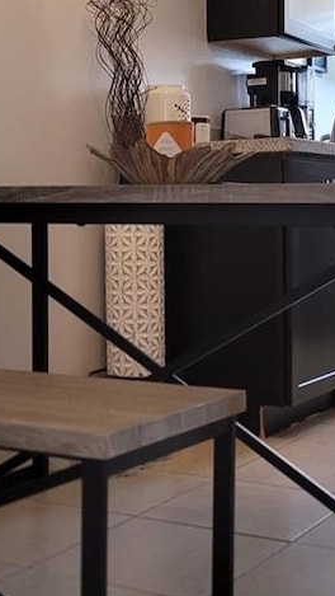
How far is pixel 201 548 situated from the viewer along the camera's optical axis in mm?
2151

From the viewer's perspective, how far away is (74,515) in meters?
2.42

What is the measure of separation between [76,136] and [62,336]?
0.59 meters

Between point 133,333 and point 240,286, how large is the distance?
37 cm

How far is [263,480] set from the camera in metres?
2.69

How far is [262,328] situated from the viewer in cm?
312

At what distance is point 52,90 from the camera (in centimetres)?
297

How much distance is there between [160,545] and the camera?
2.18 metres

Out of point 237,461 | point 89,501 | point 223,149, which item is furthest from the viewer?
point 237,461

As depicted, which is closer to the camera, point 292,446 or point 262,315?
point 262,315

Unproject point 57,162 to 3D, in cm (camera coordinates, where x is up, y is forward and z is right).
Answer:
(40, 301, -32)

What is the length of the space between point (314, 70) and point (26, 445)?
12.5 ft

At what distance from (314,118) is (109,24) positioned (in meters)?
1.63

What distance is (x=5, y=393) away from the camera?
146 cm

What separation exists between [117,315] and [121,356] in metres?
0.12

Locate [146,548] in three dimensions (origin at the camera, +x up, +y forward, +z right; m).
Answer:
(-0.52, 2.16, -0.04)

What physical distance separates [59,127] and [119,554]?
136 cm

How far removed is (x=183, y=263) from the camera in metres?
3.26

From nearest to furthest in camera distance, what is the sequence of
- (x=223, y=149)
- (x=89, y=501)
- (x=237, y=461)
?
(x=89, y=501)
(x=223, y=149)
(x=237, y=461)

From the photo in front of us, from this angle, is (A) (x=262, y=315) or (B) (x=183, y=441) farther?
(A) (x=262, y=315)

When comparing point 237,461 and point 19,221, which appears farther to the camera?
point 237,461

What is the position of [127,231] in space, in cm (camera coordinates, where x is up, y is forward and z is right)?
(20, 310, -12)

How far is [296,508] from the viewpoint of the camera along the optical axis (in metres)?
2.44
